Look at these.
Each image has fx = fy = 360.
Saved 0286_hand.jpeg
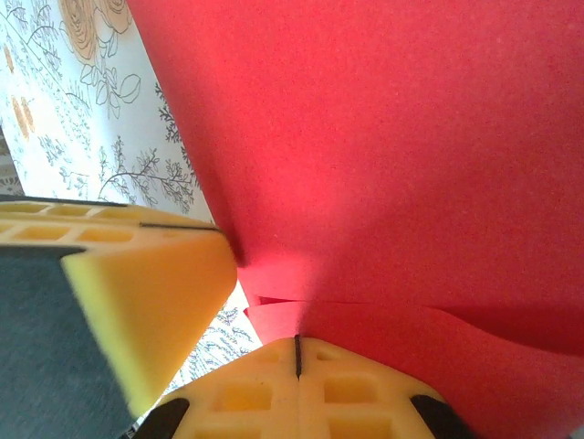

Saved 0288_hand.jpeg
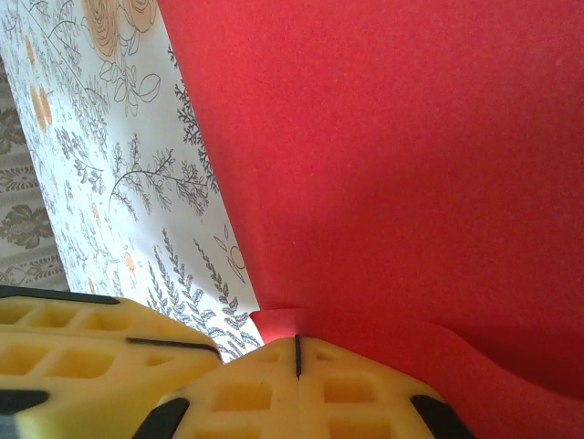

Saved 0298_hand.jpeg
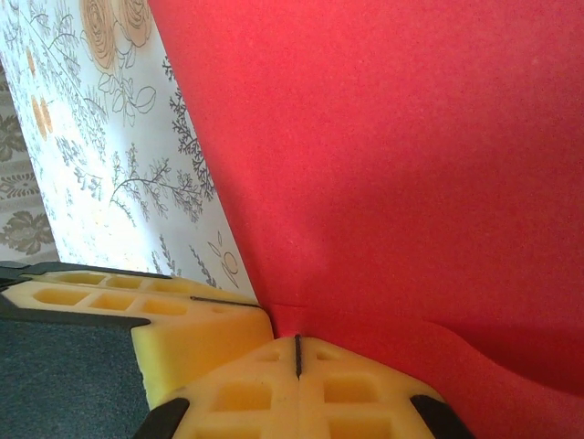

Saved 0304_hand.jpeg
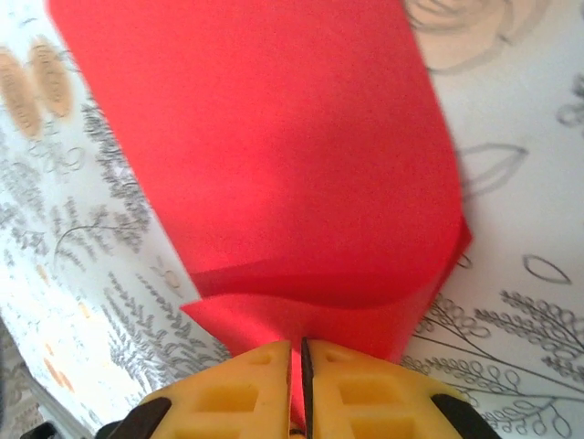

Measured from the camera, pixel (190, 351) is 152mm away.
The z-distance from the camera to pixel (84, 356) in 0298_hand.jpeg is 68mm.
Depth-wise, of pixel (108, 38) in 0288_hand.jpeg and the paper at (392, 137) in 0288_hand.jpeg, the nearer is the paper at (392, 137) in 0288_hand.jpeg.
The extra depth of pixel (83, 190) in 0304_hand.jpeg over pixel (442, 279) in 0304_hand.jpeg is 87mm.
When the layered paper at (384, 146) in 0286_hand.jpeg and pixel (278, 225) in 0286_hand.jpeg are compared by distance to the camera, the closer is the layered paper at (384, 146) in 0286_hand.jpeg.
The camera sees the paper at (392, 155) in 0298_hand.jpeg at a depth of 58mm.
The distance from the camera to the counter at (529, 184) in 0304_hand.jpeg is 55mm.
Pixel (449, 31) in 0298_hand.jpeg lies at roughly 47mm from the camera.
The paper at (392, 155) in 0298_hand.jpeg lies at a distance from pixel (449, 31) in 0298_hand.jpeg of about 19mm.
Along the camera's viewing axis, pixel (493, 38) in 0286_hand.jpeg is 44mm out.
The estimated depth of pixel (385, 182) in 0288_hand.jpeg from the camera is 61mm.
